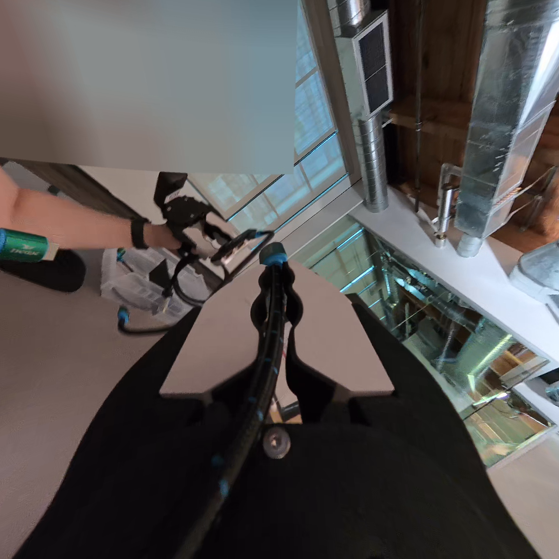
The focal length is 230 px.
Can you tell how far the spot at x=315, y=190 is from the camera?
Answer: Estimated at 380.9 cm.
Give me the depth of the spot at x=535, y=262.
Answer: Estimated at 207.3 cm.
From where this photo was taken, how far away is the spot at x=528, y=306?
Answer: It's roughly 228.2 cm from the lens.
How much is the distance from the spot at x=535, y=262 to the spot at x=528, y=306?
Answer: Close to 49.1 cm.
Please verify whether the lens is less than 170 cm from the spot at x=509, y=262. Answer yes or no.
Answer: No
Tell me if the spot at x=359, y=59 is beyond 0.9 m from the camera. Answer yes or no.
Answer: Yes
